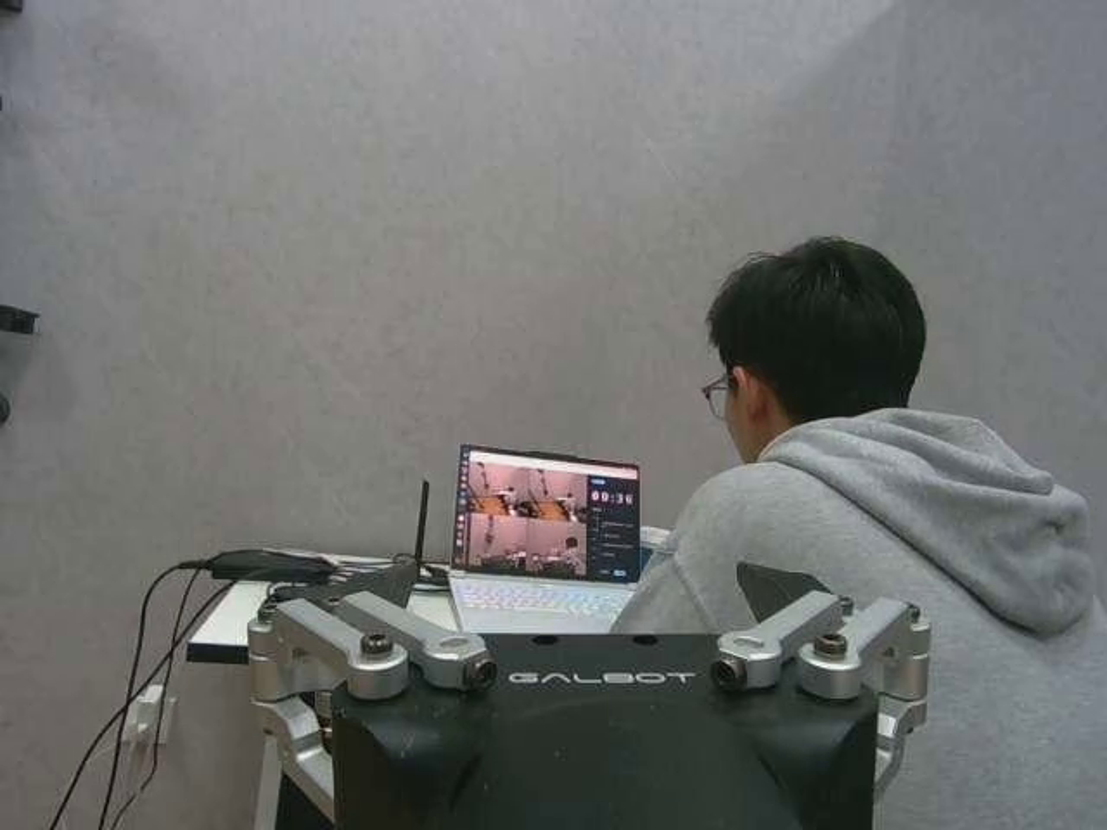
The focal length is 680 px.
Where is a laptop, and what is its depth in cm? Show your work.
Location: (547, 554)
Edges: (454, 537), (638, 546)
Size in pixels = √((638 − 454)² + (546 − 537)²) = 184 px
True size ≈ 33.5 cm
Distance = focal length × true size / size in pixels = 680 × 33.5 / 184 = 123.8 cm
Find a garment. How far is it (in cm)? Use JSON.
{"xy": [889, 502], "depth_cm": 46.2}
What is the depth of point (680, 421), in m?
1.464
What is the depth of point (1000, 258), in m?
1.214
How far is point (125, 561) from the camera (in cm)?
124.2
